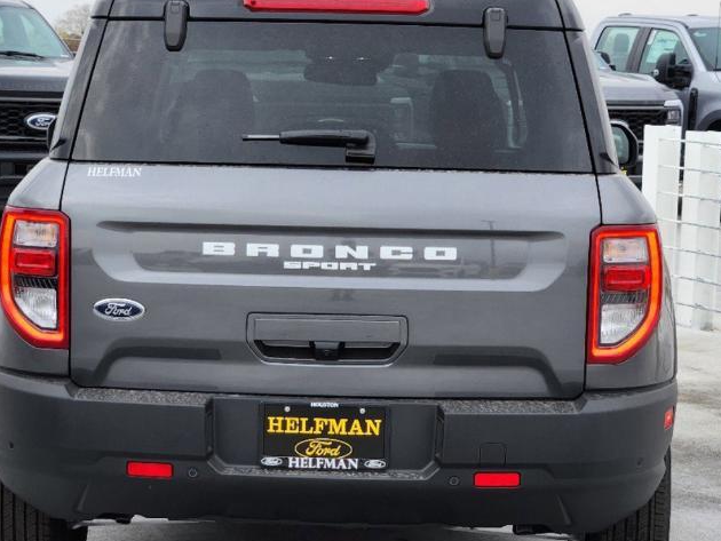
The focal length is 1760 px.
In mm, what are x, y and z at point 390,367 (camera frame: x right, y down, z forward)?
(75, 241, 4370)

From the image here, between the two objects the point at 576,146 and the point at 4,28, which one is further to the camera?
the point at 4,28

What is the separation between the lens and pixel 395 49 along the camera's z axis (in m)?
4.57

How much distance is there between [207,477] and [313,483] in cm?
26

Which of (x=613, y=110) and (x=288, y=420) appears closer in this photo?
(x=288, y=420)

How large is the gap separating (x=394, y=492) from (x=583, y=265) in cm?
73

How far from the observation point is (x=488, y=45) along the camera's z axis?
455 centimetres

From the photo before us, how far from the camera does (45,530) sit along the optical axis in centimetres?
490

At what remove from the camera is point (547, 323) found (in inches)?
173

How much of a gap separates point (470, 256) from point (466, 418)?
400mm

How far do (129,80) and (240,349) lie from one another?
77 centimetres

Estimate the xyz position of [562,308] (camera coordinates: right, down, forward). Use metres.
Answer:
(0.50, 0.09, 4.39)

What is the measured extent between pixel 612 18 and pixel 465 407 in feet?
55.3

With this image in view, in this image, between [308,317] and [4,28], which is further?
[4,28]

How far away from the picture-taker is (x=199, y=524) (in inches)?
239

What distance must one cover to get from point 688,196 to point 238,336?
741 centimetres

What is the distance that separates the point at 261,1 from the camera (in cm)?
458

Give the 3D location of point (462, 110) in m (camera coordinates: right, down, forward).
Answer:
(0.26, -0.41, 4.55)

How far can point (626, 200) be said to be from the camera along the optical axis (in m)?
4.48

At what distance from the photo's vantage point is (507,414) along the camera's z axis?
172 inches

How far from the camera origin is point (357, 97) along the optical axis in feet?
14.9
